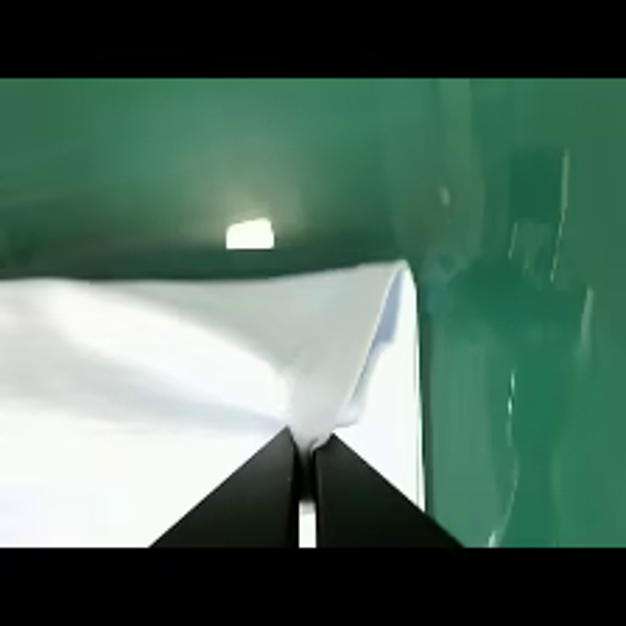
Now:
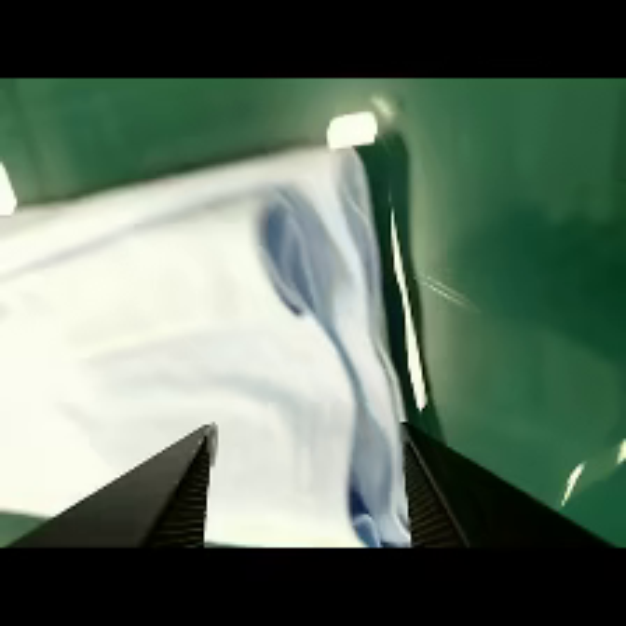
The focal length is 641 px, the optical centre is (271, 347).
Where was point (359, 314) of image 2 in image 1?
[407, 368]
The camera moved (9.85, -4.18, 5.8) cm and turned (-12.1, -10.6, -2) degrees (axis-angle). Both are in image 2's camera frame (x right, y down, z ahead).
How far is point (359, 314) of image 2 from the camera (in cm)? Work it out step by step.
Match in image 1: (407, 368)
Lens distortion: small
Corrected for the turn = (407, 368) rotated by (12.1, 10.6, 2) degrees = (543, 236)
Disparity in x = 543 - 359 = 184 px
Pixels from centre = 543 - 271 = 272 px
Depth = (focal length * move right - pixels from centre * move ahead) / disparity = (641 * 9.85 - 272 * 5.8) / 184 = (6313.85 - 1577.6) / 184 = 4736.25 / 184 = 25.7 cm
